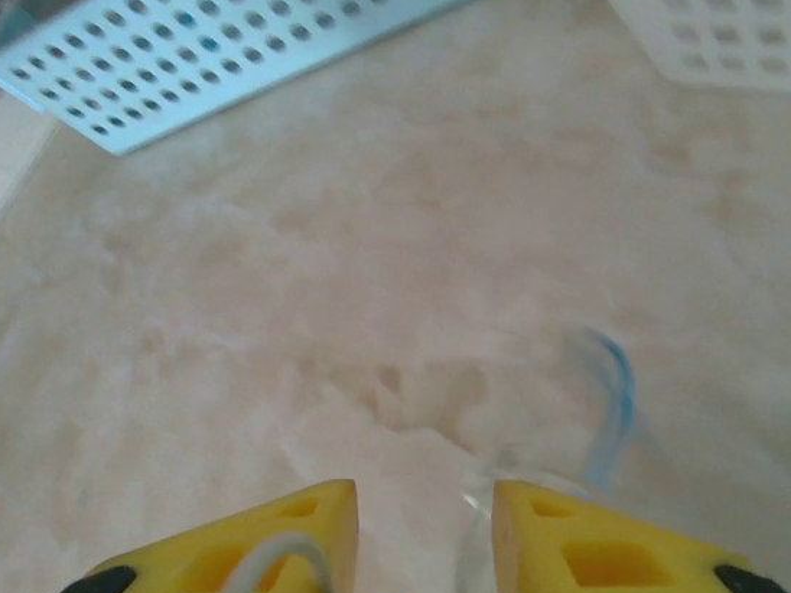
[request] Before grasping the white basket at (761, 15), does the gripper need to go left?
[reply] no
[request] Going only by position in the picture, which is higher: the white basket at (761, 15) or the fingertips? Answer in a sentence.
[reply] In the picture, the white basket at (761, 15) appears higher than the fingertips.
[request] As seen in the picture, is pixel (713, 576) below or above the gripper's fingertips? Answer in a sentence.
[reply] In the picture, pixel (713, 576) is below the gripper's fingertips.
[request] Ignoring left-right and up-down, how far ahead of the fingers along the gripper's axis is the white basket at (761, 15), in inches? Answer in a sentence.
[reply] Measured along the approach axis, the fingertips are short of the white basket at (761, 15) by 3.2 inches.
